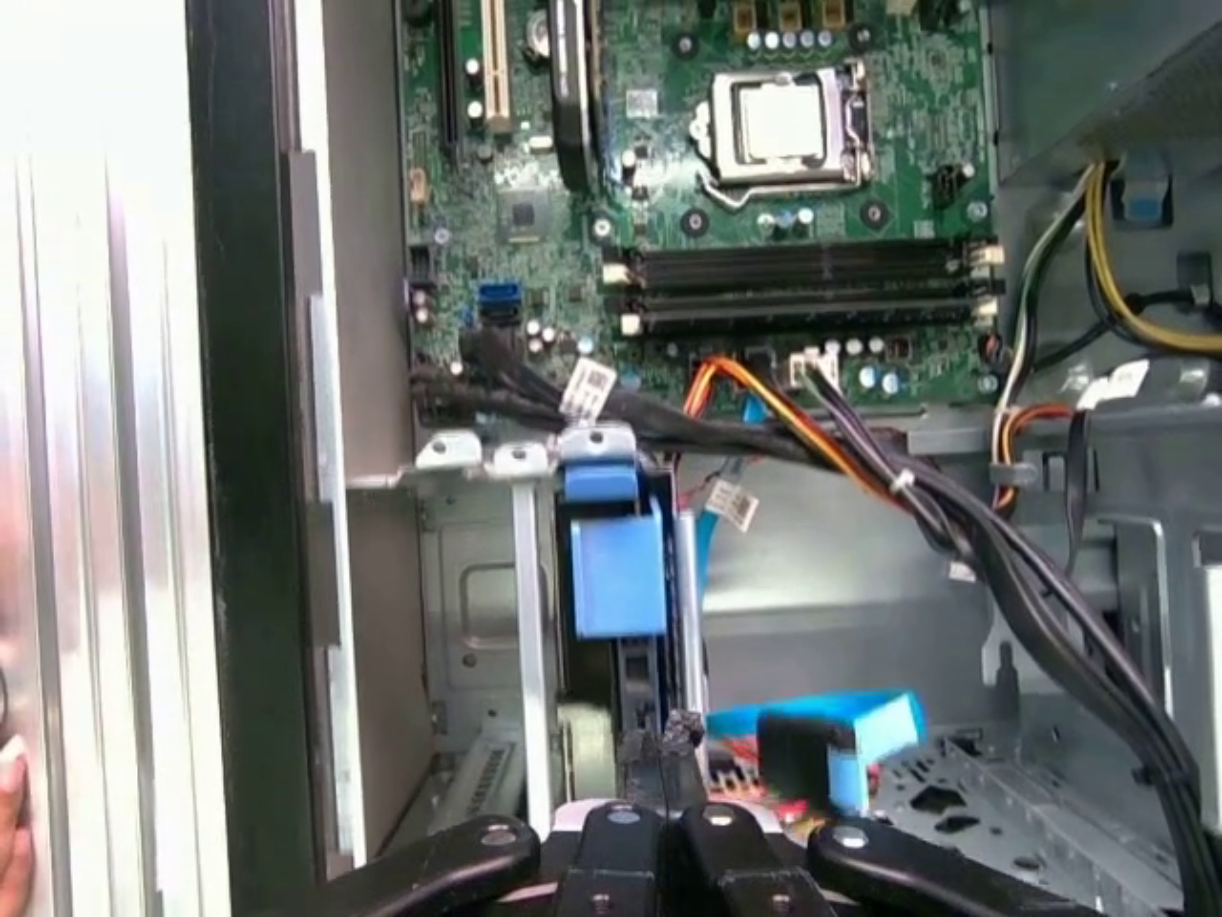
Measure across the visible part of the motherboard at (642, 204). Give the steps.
Real span ≈ 24.4 cm
Edges: (407, 204), (990, 204)
Span in the image = 990 - 407 = 583 px
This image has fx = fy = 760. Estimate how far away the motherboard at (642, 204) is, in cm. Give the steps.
Distance = focal length · real span / span in the image = 760 · 24.4 / 583 = 31.8 cm
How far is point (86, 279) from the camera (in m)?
0.334
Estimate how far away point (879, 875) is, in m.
0.100
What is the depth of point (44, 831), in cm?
33.4
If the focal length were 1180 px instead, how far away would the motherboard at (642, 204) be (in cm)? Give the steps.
Distance = focal length · real span / span in the image = 1180 · 24.4 / 583 = 49.4 cm
